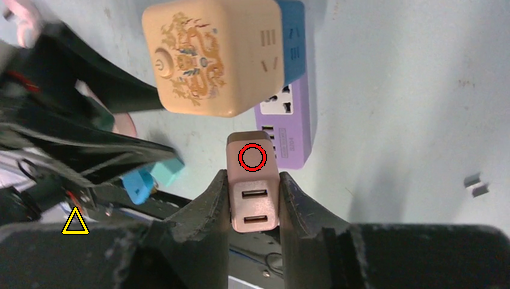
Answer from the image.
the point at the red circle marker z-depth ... 0.133m
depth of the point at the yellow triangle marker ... 0.607m
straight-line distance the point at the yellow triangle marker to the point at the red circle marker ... 0.662m
